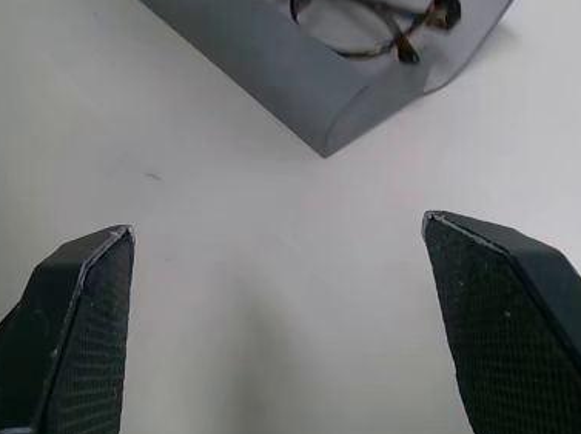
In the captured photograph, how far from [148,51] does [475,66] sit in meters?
0.131

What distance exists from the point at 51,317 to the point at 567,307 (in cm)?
5.7

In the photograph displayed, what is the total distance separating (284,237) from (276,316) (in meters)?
0.027

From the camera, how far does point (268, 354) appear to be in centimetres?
15.9

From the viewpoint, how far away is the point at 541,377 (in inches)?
2.77

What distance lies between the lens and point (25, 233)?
0.166 m

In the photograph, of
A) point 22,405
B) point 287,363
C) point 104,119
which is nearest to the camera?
point 22,405

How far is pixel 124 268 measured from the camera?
93mm

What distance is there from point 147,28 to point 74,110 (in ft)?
0.176

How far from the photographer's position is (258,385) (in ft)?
0.504

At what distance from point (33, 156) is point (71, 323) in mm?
135

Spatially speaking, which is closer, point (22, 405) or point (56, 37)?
point (22, 405)

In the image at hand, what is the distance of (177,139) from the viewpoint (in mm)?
201

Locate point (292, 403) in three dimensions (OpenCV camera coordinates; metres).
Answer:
(0.000, 0.046, 0.152)

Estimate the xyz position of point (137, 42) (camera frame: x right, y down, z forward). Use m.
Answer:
(-0.059, -0.067, 0.227)

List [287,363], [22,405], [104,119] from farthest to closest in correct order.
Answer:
1. [104,119]
2. [287,363]
3. [22,405]

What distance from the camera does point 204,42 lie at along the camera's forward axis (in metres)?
0.223

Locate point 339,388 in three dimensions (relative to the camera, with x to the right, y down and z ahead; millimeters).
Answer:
(12, 43, 156)

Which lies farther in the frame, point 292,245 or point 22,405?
point 292,245

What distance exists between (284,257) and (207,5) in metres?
0.101

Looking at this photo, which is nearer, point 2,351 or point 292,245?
point 2,351

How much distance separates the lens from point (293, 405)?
152 millimetres

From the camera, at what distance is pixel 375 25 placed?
24.9 cm
